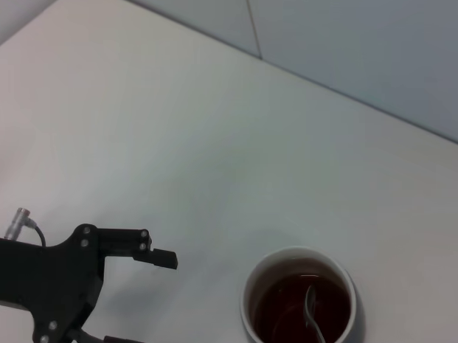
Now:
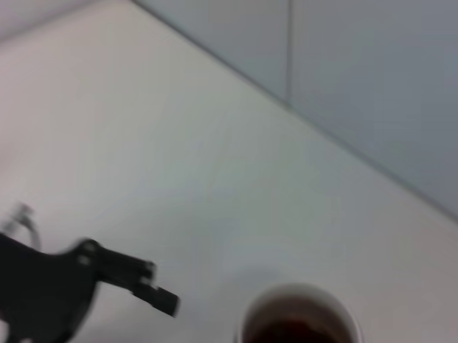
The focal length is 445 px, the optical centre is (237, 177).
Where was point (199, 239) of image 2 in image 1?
[190, 199]
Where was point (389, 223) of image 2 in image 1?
[367, 141]
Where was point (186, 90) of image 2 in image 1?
[146, 45]
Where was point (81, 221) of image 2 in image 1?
[78, 206]
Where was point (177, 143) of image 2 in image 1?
[149, 106]
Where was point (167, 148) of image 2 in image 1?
[141, 113]
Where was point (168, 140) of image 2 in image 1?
[140, 104]
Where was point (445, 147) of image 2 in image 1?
[406, 58]
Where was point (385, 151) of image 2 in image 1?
[351, 70]
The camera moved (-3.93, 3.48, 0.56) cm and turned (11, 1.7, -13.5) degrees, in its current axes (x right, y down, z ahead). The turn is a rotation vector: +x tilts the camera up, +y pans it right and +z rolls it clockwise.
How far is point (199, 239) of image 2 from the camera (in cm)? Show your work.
Match in image 1: (190, 199)
Lens distortion: small
Without the rotation = (190, 199) rotated by (-11, -1.7, 13.5) degrees = (161, 272)
Shift in x = 161 - 199 = -38 px
Pixels from centre = 161 - 237 = -76 px
Depth = (focal length × move right - pixels from centre × move ahead) / shift = (445 × (-3.93) - (-76) × 0.56) / (-38) = (-1748.85 - (-42.56)) / (-38) = -1706.29 / (-38) = 44.9 cm
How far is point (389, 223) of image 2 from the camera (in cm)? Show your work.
Match in image 1: (367, 141)
Lens distortion: small
Without the rotation = (367, 141) rotated by (-11, -1.7, 13.5) degrees = (349, 256)
Shift in x = 349 - 389 = -40 px
Pixels from centre = 349 - 237 = 112 px
Depth = (focal length × move right - pixels from centre × move ahead) / shift = (445 × (-3.93) - 112 × 0.56) / (-40) = (-1748.85 - 62.72) / (-40) = -1811.57 / (-40) = 45.3 cm
